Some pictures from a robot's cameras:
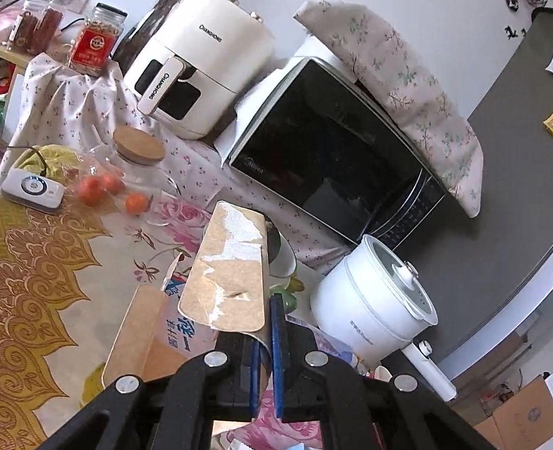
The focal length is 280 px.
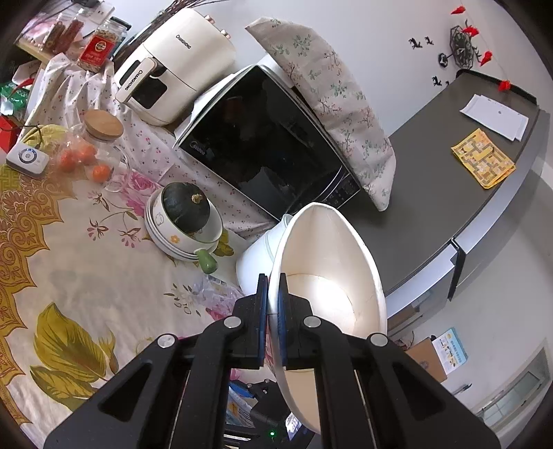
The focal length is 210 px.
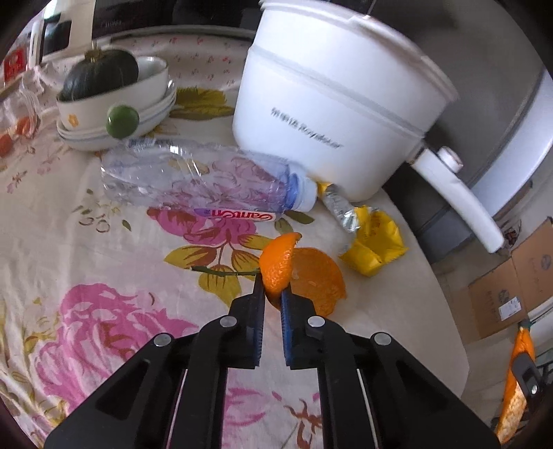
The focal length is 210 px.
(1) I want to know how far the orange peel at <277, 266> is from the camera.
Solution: The distance between the lens and the orange peel at <277, 266> is 105 mm.
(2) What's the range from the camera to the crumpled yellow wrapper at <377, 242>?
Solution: The distance between the lens and the crumpled yellow wrapper at <377, 242> is 195 mm.
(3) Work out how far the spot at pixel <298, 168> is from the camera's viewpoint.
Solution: The image puts the spot at pixel <298, 168> at a depth of 176 mm.
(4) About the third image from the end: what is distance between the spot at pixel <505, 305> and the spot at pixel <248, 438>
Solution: The spot at pixel <505, 305> and the spot at pixel <248, 438> sit about 617 mm from each other.
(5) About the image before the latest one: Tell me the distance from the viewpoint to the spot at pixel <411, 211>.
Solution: Relative to the camera, the spot at pixel <411, 211> sits at a depth of 604 mm.
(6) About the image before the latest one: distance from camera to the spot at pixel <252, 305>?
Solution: The depth of the spot at pixel <252, 305> is 93 mm.
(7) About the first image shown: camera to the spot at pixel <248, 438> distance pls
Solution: The range from the camera to the spot at pixel <248, 438> is 258 mm.
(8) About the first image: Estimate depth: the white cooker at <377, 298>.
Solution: The estimated depth of the white cooker at <377, 298> from the camera is 444 mm.
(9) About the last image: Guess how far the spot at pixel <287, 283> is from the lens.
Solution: The scene depth at the spot at pixel <287, 283> is 105 mm.
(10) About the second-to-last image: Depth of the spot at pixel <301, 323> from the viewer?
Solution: Relative to the camera, the spot at pixel <301, 323> sits at a depth of 78 mm.
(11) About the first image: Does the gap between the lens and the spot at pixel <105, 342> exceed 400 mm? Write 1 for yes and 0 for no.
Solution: 0
